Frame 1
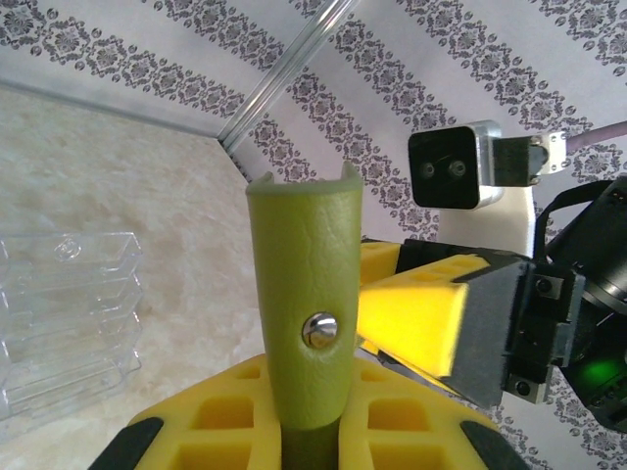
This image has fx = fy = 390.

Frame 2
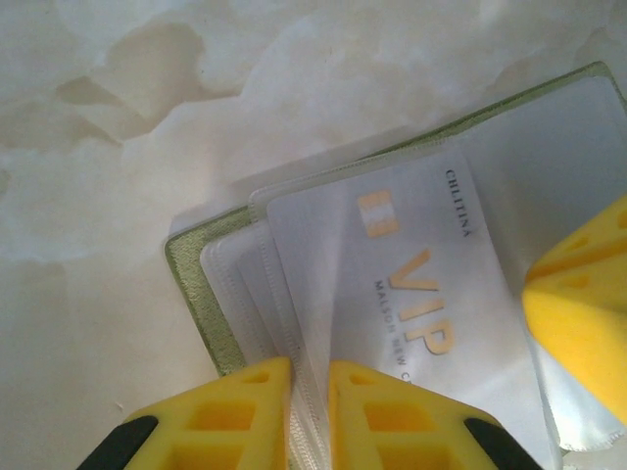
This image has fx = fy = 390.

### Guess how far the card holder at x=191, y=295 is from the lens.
approx. 3.9 inches

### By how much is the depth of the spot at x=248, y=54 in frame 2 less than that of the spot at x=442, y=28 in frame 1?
22.6 inches

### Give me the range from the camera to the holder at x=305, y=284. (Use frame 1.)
approx. 2.2 inches

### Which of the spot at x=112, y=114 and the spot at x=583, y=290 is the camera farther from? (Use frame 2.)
the spot at x=112, y=114

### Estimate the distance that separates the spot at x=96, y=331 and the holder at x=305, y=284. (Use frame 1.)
approx. 14.5 inches

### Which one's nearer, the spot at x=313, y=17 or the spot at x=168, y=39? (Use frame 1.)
the spot at x=168, y=39

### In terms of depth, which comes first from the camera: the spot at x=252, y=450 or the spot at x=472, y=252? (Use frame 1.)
the spot at x=252, y=450

